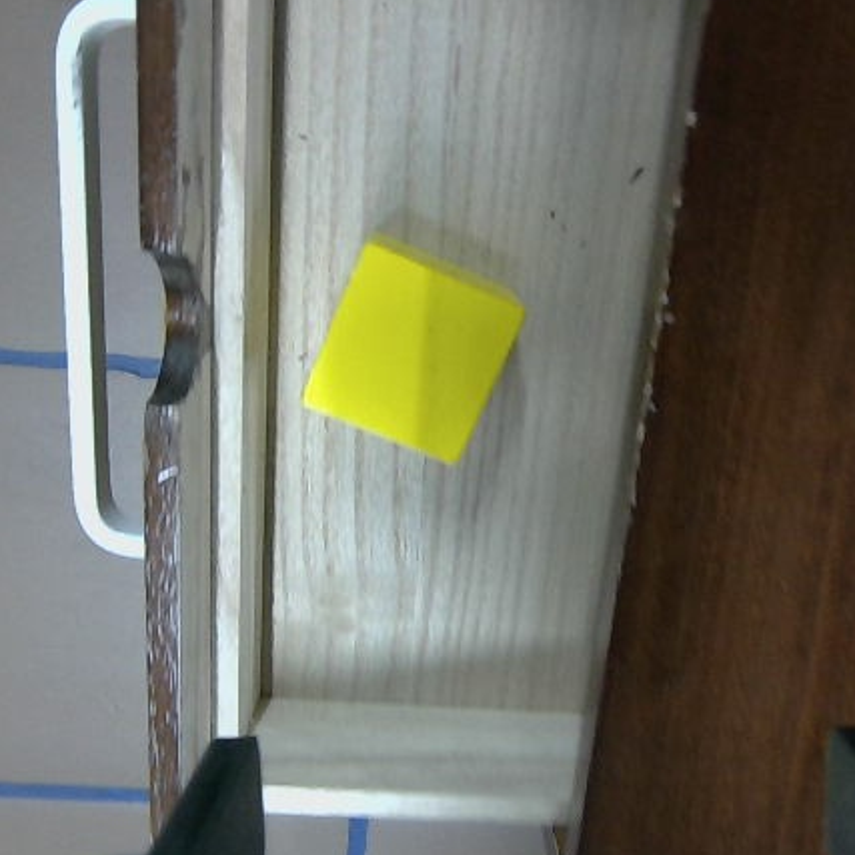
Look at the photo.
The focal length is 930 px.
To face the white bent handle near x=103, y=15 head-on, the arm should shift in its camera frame up.
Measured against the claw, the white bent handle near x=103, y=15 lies left.
